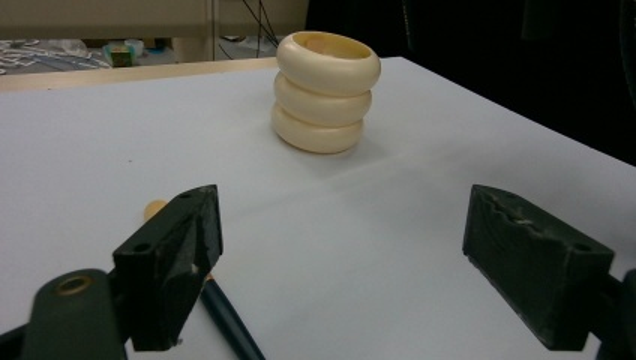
Can you tell whether the cream ribbed holder at column 327, row 77 is broader than 2 inches?
yep

Checking: how far is the cream ribbed holder at column 327, row 77 from my camera right now in inches? No need to be exact.
~11 inches

